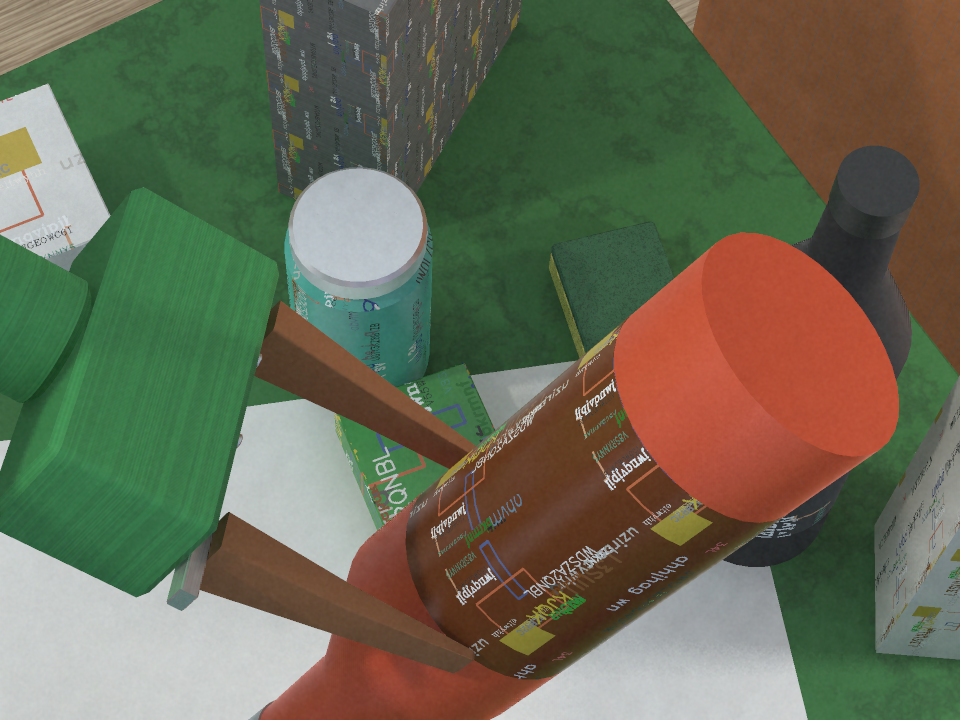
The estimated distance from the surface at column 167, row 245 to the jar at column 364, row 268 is 0.271 metres.
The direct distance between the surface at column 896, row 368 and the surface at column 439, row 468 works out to 0.246 metres.
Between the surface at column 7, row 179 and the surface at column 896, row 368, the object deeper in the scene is the surface at column 7, row 179.
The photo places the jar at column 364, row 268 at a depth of 0.917 metres.
